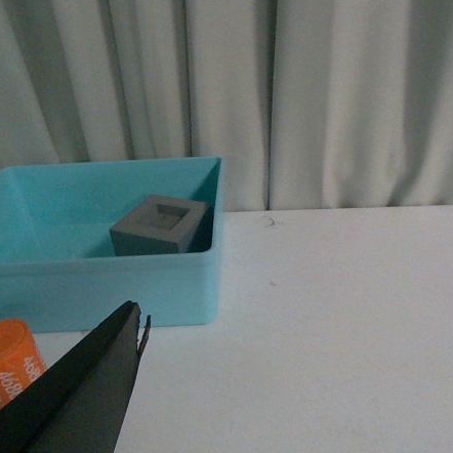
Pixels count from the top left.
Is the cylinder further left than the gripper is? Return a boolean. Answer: true
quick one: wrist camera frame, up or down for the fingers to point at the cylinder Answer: down
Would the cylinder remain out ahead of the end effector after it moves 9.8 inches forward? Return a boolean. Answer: false
